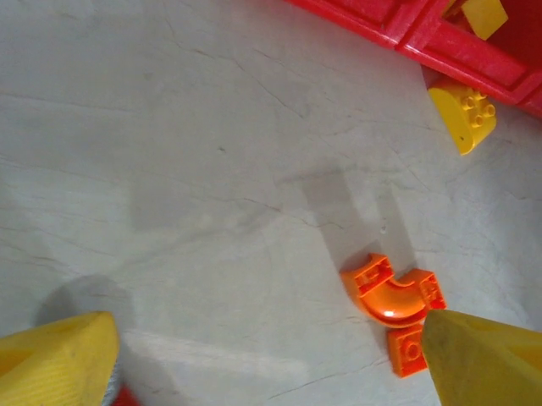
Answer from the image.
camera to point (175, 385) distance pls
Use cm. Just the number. 20
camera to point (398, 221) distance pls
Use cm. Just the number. 26
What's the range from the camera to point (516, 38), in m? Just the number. 0.27
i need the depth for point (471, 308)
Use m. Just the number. 0.28
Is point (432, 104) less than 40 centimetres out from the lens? Yes
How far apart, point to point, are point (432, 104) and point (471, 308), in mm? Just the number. 177
